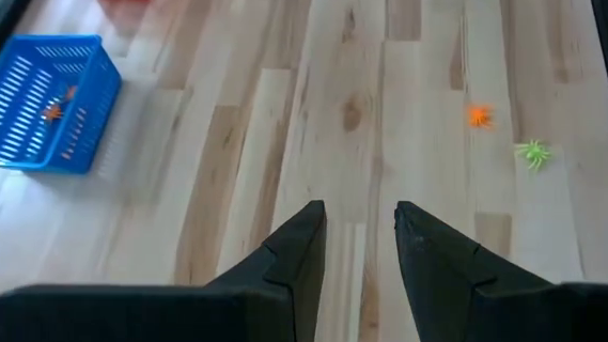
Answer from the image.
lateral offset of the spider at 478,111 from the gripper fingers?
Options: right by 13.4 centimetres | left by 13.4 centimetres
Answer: right by 13.4 centimetres
